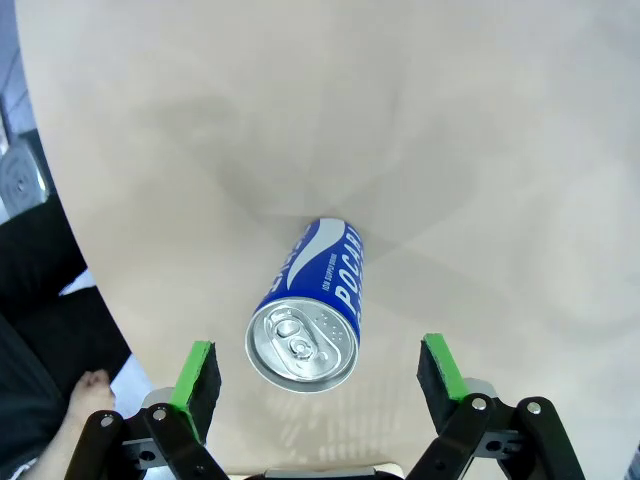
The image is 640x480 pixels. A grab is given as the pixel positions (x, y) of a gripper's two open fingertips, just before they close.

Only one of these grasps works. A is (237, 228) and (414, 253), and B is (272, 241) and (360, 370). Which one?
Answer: B

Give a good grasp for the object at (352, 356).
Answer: [[242, 296], [379, 335]]

